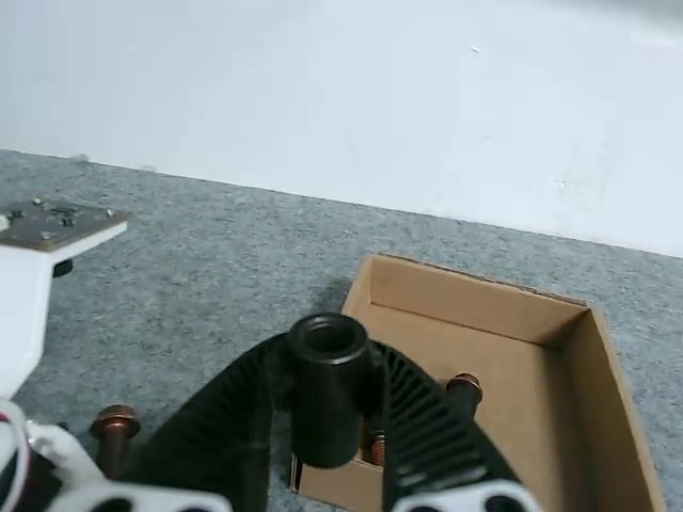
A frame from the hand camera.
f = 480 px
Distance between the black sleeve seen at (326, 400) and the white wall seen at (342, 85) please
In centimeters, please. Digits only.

34.5

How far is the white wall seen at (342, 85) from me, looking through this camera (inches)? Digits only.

16.1

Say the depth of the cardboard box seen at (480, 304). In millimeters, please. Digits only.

322

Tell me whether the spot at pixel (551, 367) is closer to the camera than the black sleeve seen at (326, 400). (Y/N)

N.

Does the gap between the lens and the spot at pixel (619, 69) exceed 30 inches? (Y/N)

N.

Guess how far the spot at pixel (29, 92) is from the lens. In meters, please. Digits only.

0.421

